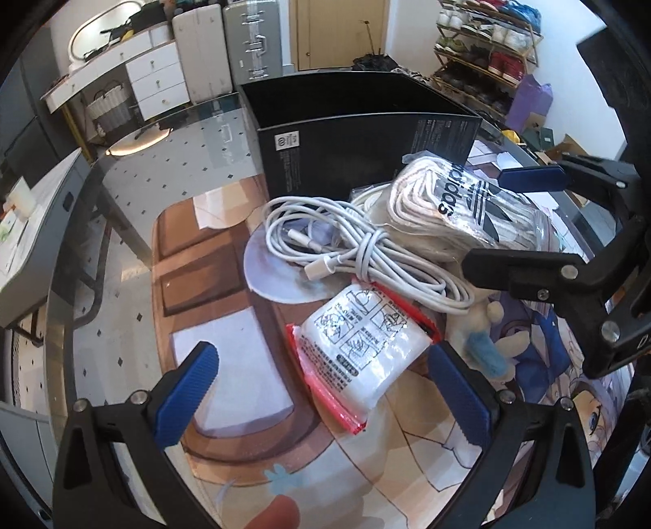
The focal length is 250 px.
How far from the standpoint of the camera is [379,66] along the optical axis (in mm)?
1534

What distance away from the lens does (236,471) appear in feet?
0.30

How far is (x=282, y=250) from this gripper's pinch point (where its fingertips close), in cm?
5.5

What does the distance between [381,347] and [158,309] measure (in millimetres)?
138

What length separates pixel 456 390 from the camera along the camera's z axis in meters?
0.08

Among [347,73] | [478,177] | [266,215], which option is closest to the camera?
[478,177]

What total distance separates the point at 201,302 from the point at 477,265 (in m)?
0.15

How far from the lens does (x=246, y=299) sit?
0.472ft

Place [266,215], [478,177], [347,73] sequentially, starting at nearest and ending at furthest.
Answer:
1. [478,177]
2. [266,215]
3. [347,73]

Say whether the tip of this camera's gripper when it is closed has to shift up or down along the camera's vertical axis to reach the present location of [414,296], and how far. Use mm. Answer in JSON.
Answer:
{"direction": "up", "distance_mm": 23}

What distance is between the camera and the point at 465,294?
0.12 meters

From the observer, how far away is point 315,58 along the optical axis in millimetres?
1607

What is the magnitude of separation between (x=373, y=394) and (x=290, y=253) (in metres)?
0.09

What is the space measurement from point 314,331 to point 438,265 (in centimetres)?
7.6

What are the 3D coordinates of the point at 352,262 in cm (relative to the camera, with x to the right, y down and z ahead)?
(1.5, -0.4, 13.0)

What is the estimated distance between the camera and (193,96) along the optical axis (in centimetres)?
117.5

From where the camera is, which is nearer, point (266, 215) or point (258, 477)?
point (258, 477)

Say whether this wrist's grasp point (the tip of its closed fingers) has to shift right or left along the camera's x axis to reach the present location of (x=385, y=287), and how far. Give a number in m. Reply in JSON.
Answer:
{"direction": "right", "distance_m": 0.030}

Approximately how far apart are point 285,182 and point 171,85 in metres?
1.70

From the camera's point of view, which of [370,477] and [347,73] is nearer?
[370,477]

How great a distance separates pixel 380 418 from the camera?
0.11 metres

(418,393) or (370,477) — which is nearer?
(370,477)

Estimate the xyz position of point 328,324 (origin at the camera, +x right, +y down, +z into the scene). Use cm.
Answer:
(0.2, 2.5, 11.2)

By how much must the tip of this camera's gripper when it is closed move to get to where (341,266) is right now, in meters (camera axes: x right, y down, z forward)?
(0.009, -0.037, 0.001)

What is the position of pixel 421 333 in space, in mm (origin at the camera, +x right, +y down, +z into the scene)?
(47, 30, 112)

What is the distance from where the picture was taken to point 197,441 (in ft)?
0.32

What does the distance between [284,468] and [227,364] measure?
6.5 cm
